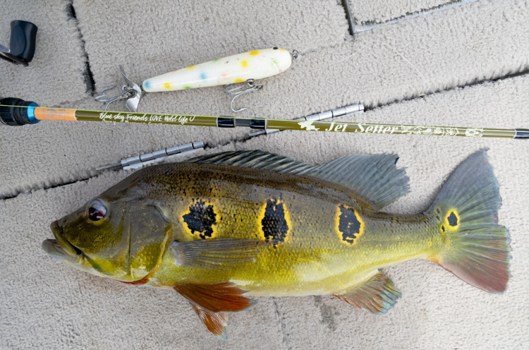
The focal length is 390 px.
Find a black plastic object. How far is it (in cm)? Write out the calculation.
Position in the image: (22, 39)
Edges: (22, 20), (24, 60)
Apparent span = √((24 - 22)² + (60 - 20)²) = 40 px
True span ≈ 4.2 cm
Depth = focal length · true span / apparent span = 390 · 4.2 / 40 = 41.0 cm
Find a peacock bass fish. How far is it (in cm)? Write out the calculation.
Position in the image: (282, 231)
Edges: (42, 245), (504, 227)
Apparent span = √((504 - 42)² + (245 - 227)²) = 462 px
True span ≈ 40.5 cm
Depth = focal length · true span / apparent span = 390 · 40.5 / 462 = 34.2 cm
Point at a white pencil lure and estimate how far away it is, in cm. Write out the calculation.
Position in the image: (212, 75)
Edges: (95, 98), (297, 58)
Apparent span = √((297 - 95)² + (98 - 58)²) = 206 px
True span ≈ 20.8 cm
Depth = focal length · true span / apparent span = 390 · 20.8 / 206 = 39.4 cm
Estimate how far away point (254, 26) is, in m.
0.424
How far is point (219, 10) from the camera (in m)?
0.427
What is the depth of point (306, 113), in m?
0.420
